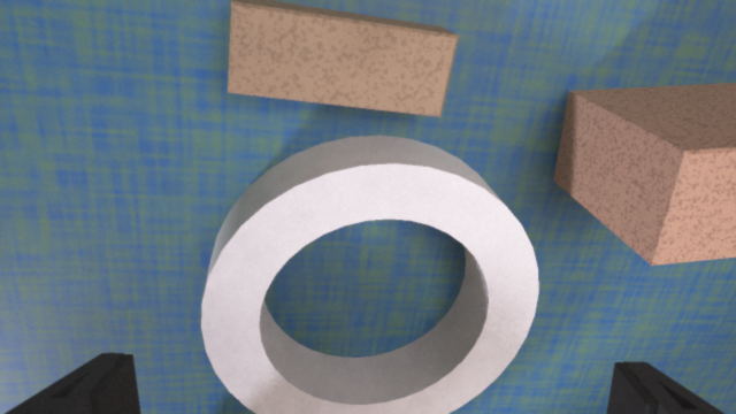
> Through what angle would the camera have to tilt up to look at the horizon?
about 61°
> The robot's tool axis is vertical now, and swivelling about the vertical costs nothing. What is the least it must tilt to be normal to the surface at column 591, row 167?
about 90°
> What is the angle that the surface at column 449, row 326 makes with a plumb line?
about 0°
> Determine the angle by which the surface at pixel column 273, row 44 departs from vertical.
about 90°
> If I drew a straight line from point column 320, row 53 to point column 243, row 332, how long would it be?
about 8.9 centimeters
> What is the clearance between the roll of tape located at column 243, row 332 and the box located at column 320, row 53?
about 1.3 centimeters
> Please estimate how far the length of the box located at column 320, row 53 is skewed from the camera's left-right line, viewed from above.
about 9°
